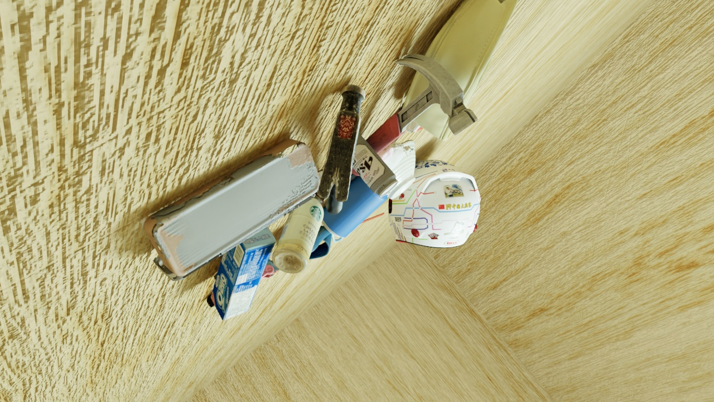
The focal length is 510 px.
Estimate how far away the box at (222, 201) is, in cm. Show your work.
Opposite edges: (154, 259), (314, 162)
True size ~ 23.1 cm
Apparent size = sqrt((314 - 154)**2 + (259 - 162)**2) = 187 px
Distance = focal length * true size / apparent size = 510 * 23.1 / 187 = 63.0 cm
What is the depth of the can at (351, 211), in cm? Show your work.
Opposite edges: (371, 189), (329, 230)
True size ~ 12.4 cm
Apparent size = sqrt((371 - 329)**2 + (230 - 189)**2) = 59 px
Distance = focal length * true size / apparent size = 510 * 12.4 / 59 = 107.2 cm
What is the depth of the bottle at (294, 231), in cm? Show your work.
Opposite edges: (315, 198), (283, 272)
True size ~ 13.1 cm
Apparent size = sqrt((315 - 283)**2 + (272 - 198)**2) = 81 px
Distance = focal length * true size / apparent size = 510 * 13.1 / 81 = 82.5 cm
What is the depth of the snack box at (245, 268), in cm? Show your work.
Opposite edges: (262, 229), (226, 319)
True size ~ 16.1 cm
Apparent size = sqrt((262 - 226)**2 + (319 - 229)**2) = 97 px
Distance = focal length * true size / apparent size = 510 * 16.1 / 97 = 84.6 cm
